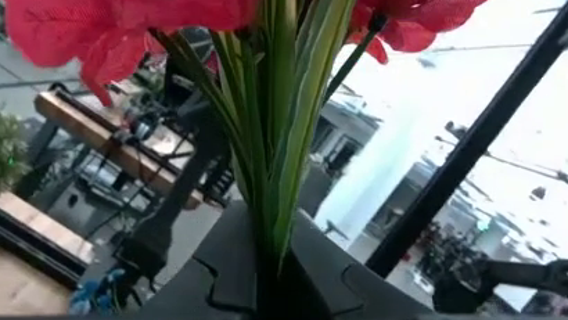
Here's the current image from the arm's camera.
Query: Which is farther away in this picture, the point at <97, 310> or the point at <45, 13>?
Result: The point at <97, 310>.
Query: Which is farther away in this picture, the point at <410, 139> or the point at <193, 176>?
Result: The point at <410, 139>.
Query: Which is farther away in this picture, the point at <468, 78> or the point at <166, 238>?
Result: The point at <468, 78>.
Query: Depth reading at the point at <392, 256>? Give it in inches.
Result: 31.5 inches.
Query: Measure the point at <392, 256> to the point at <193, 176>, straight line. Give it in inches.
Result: 14.7 inches.
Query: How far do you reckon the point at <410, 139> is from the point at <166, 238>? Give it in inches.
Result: 150.8 inches.
